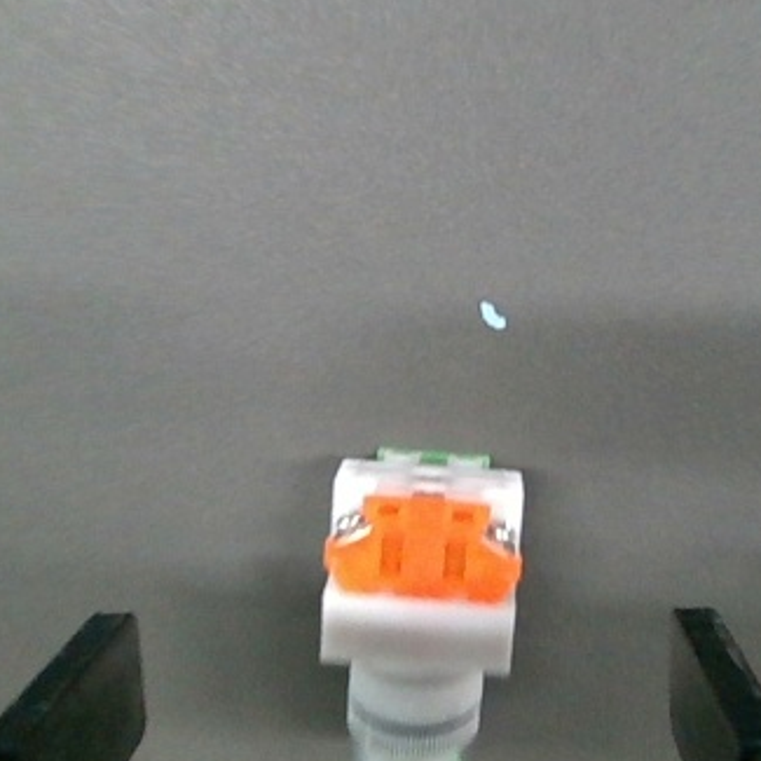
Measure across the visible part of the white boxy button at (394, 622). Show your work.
Real size: about 3.7 cm
Opposite edges: (320, 619), (514, 628)
Size in the image = sqrt((514 - 320)^2 + (628 - 619)^2) = 194 px
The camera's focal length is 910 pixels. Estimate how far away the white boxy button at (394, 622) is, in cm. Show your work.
Depth = focal length * real size / size in the image = 910 * 3.7 / 194 = 17.4 cm
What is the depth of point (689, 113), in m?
0.184
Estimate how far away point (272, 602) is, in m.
0.204
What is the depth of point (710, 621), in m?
0.143
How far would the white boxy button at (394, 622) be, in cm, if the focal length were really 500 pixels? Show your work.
Depth = focal length * real size / size in the image = 500 * 3.7 / 194 = 9.5 cm
